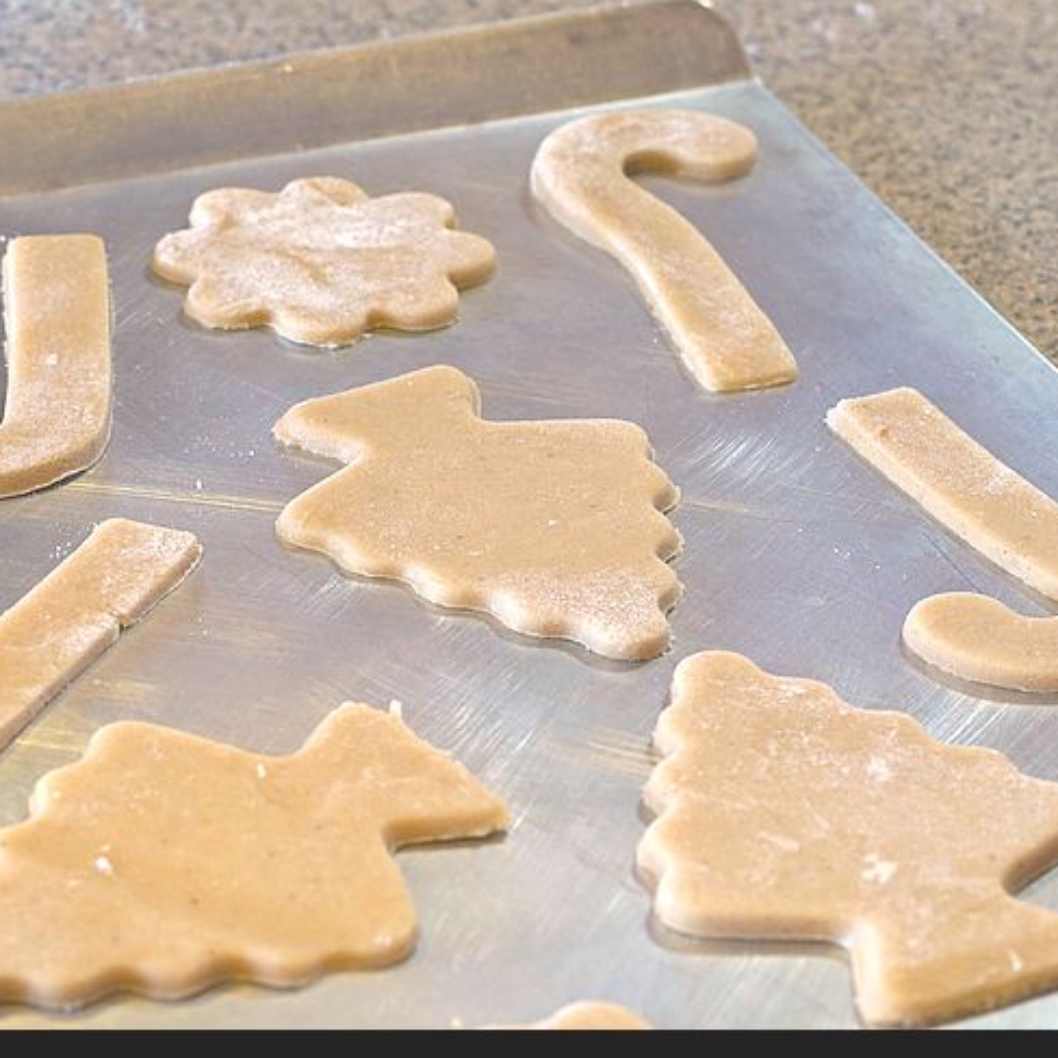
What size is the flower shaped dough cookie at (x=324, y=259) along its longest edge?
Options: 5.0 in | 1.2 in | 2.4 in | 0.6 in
2.4 in
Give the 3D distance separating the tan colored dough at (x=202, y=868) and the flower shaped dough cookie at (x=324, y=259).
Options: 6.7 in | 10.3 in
6.7 in
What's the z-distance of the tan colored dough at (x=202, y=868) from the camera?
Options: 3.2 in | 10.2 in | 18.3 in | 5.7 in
18.3 in
